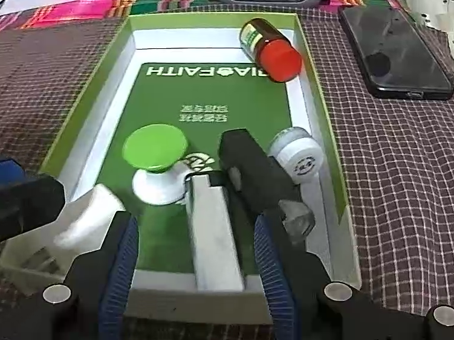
Tell me the width of the red cap at pixel (280, 60) in the real world. 32 millimetres.
Depth reading at the red cap at pixel (280, 60)? 258 millimetres.
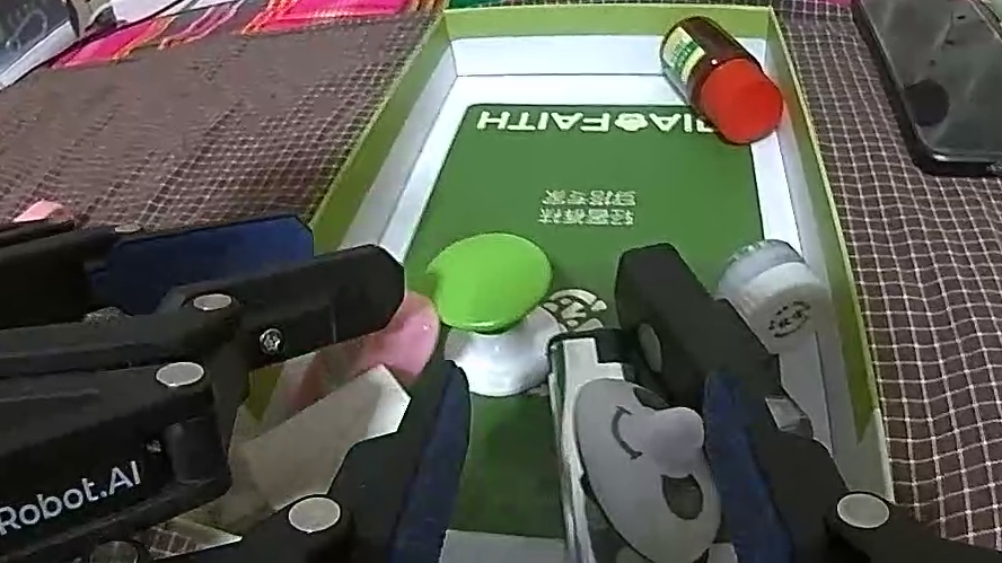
Tell me the width of the round green lid at pixel (486, 281) in the real world. 31 millimetres.
Depth reading at the round green lid at pixel (486, 281)? 172 millimetres.
